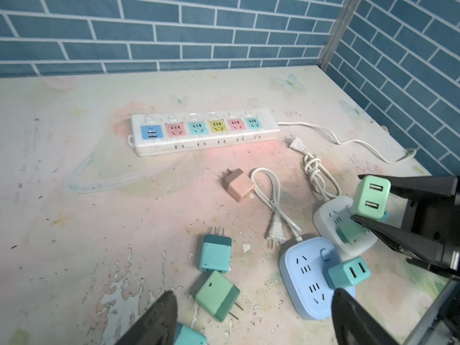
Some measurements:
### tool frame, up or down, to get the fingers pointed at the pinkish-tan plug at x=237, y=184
down

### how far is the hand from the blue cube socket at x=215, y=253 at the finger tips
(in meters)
~0.201 meters

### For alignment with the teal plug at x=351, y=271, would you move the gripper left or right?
right

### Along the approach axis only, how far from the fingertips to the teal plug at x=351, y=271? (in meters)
~0.125 meters

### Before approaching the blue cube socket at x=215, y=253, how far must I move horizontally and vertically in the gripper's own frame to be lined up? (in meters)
0.053 meters left / 0.128 meters down

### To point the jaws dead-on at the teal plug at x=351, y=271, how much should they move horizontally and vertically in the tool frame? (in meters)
0.131 meters right / 0.139 meters down

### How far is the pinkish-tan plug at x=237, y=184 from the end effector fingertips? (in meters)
~0.264 meters

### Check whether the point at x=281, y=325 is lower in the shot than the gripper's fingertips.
yes

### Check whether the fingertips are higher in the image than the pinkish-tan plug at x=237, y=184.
no

